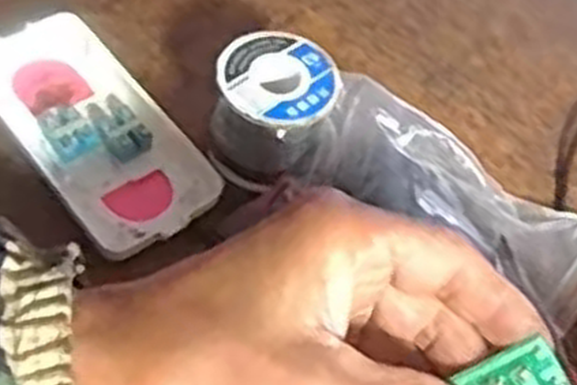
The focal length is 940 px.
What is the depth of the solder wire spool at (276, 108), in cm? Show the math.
Opposite edges: (269, 31), (269, 186)
Real size ≈ 6.9 cm
Size in the image = 186 − 31 = 155 px
Distance from the camera = focal length × real size ÷ size in the image = 940 × 6.9 ÷ 155 = 41.8 cm
